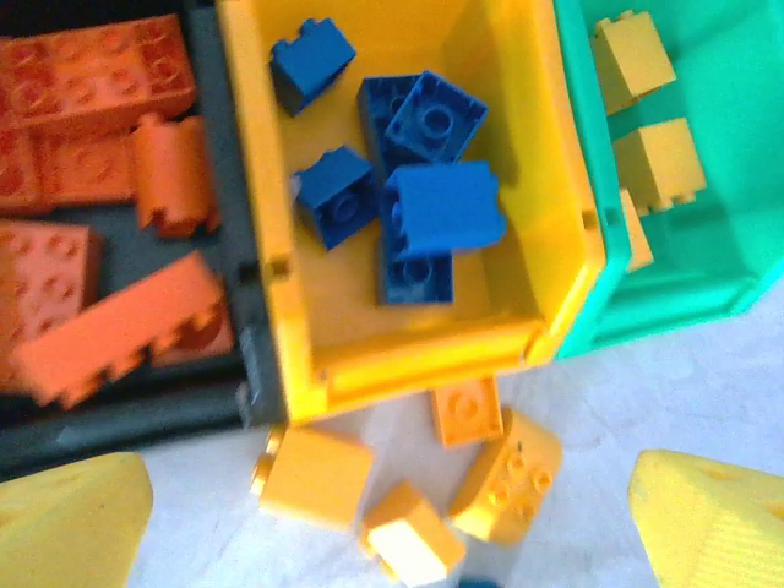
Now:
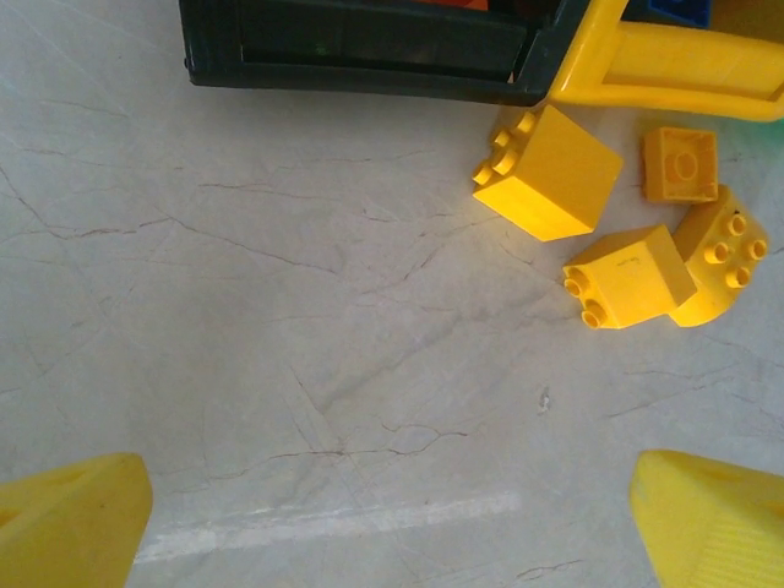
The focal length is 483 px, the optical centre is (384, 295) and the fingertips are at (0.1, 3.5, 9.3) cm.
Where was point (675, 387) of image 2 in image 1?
out of view
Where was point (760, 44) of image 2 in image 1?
[483, 334]
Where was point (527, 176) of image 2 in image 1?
[276, 497]
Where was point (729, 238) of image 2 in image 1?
[510, 477]
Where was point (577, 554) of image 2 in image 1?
out of view
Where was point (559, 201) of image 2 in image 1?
[312, 507]
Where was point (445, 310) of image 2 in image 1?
[246, 586]
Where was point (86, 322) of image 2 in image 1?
out of view
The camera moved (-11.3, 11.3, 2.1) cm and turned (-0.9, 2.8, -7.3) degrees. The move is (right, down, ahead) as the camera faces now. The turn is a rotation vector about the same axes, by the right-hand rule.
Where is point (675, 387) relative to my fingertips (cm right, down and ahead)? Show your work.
In image 1: out of view, so can't triangulate
Depth by eye ≈ 22.5 cm
Right of the camera = (x - centre x) * depth / focal length = (675 - 384) * 22.5 / 483 = 13.6 cm
Down from the camera = (y - centre y) * depth / focal length = (387 - 295) * 22.5 / 483 = 4.3 cm
From the fingertips = (right, down, depth) - fingertips = (13.6, 4.3, 22.5) - (0.1, 3.5, 9.3) = (13.5, 0.8, 13.2) cm
Would closing now pinch that exact spot? no
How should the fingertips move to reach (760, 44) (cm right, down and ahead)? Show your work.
In image 1: (483, 334)
Lens distortion: small
Without the rotation = (483, 334) rotated by (0.9, -2.8, 7.3) degrees = (453, 337)
Disparity in x = 453 - 760 = -307 px
Pixels from centre = 453 - 384 = 69 px
Depth = (focal length * move right - pixels from centre * move ahead) / disparity = (483 * (-11.3) - 69 * 2.1) / (-307) = (-5457.9 - 144.9) / (-307) = -5602.8 / (-307) = 18.3 cm
Right of the camera ≈ 14.4 cm
Down from the camera ≈ -9.7 cm
From the fingertips = (right, down, depth) - fingertips = (14.4, -9.7, 18.3) - (0.1, 3.5, 9.3) = (14.3, -13.2, 9.0) cm
Would closing now pinch that exact spot? no
